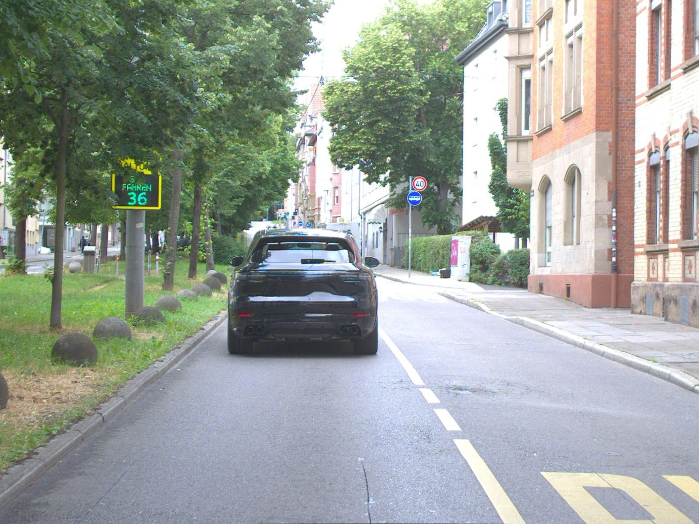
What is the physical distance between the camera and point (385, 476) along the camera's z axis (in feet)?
31.8

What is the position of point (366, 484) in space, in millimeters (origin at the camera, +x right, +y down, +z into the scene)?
(105, 1395, 9443)

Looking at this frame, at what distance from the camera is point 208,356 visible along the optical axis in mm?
19223

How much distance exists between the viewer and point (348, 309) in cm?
1850

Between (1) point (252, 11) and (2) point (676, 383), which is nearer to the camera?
(2) point (676, 383)

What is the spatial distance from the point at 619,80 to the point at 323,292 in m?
18.1

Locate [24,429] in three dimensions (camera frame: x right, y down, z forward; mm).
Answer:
(-2305, 1185, 10670)

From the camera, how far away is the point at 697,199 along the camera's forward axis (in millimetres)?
26564

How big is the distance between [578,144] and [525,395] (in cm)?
2429

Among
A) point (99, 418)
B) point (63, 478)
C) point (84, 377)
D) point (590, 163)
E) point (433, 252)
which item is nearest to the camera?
point (63, 478)

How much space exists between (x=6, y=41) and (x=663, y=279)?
61.9ft

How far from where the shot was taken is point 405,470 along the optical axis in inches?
393

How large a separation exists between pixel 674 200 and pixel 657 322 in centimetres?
343

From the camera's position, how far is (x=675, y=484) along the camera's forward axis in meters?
9.59

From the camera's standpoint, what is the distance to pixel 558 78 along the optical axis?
42.8 metres

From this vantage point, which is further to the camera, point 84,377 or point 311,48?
point 311,48

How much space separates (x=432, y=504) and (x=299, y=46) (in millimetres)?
28412

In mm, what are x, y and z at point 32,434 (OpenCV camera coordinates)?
(-2227, 1206, 10549)

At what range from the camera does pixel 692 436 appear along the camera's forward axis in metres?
12.4

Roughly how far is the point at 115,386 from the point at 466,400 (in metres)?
3.33

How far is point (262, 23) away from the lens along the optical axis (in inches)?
1427

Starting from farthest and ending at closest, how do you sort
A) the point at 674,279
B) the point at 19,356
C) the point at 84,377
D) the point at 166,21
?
1. the point at 674,279
2. the point at 166,21
3. the point at 19,356
4. the point at 84,377

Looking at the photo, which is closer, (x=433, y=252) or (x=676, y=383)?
(x=676, y=383)
